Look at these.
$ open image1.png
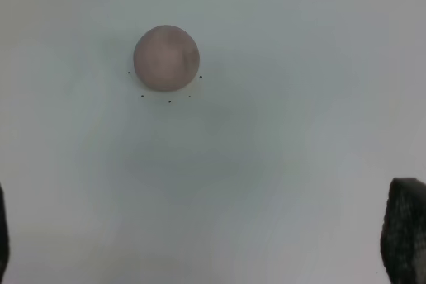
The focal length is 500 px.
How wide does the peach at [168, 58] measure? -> 2.5 in
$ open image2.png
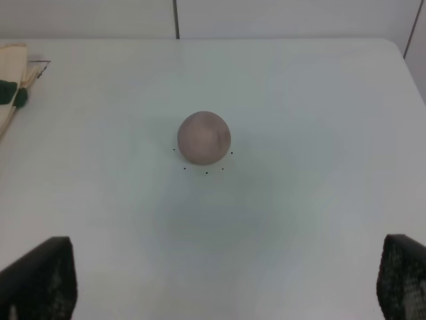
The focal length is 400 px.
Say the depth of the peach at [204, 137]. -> 18.7 in
